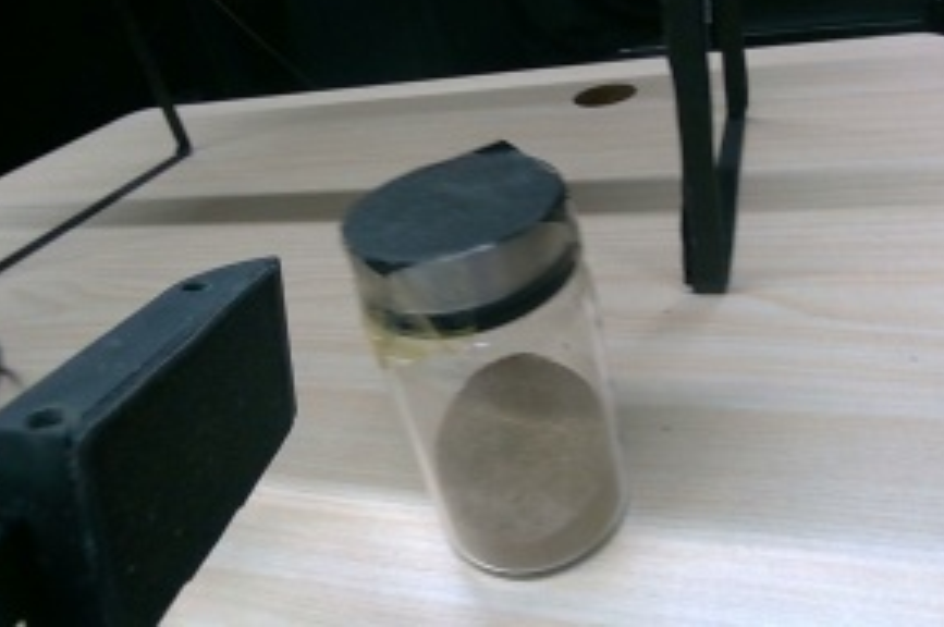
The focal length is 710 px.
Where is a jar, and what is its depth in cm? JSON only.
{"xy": [462, 233], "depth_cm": 15.4}
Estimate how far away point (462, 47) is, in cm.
202.0
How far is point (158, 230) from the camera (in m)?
0.467
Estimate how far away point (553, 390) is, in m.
0.172
